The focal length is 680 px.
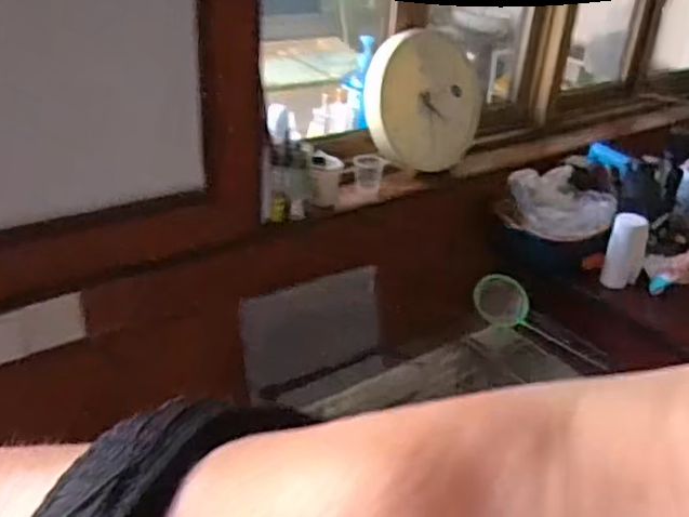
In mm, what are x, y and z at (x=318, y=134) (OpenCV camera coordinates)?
(-59, -282, 1541)

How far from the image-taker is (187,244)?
121.0 centimetres

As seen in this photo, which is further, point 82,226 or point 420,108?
point 420,108

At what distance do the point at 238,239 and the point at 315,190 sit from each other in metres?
0.19

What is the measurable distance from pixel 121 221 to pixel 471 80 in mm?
899

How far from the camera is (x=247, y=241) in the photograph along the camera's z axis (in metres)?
1.26

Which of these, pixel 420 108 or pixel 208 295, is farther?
pixel 420 108

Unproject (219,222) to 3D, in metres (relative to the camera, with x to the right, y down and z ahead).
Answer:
(-0.226, -0.065, 1.221)

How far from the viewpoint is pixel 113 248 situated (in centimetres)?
112.5

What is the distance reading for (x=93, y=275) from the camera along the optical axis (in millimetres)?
1115

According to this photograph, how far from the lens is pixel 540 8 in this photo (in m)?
1.62

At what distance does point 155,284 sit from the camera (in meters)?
1.20

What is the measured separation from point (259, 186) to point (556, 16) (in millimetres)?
904

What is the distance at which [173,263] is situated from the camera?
3.961 ft

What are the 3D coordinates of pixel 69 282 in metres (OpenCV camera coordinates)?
(-0.441, 0.039, 1.088)

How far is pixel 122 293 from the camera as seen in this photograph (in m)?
1.16

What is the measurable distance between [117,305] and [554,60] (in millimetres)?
1198

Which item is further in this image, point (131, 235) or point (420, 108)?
point (420, 108)

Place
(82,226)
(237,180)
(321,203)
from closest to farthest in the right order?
(82,226)
(237,180)
(321,203)

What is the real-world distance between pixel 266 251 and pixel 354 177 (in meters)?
0.26

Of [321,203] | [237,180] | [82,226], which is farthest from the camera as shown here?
[321,203]

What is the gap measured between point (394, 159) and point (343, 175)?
0.439 ft

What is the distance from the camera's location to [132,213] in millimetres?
1126
